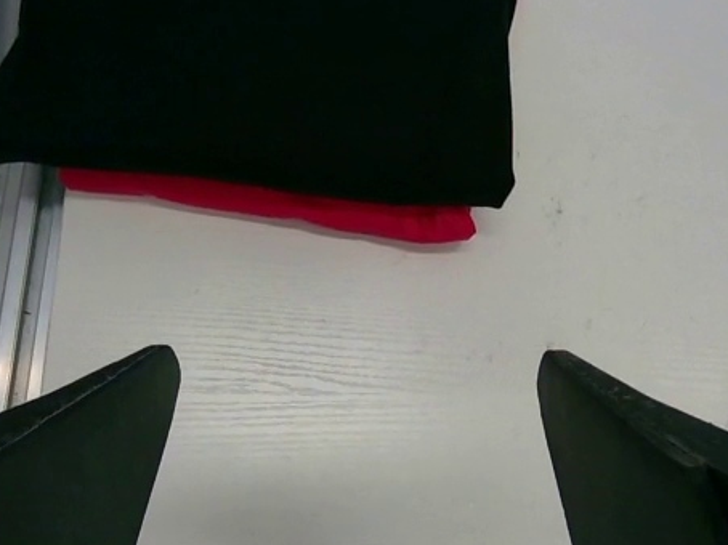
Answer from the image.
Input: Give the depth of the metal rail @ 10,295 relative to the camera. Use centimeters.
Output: 34.1 cm.
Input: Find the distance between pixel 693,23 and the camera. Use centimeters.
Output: 44.2 cm.
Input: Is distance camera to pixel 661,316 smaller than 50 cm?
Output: Yes.
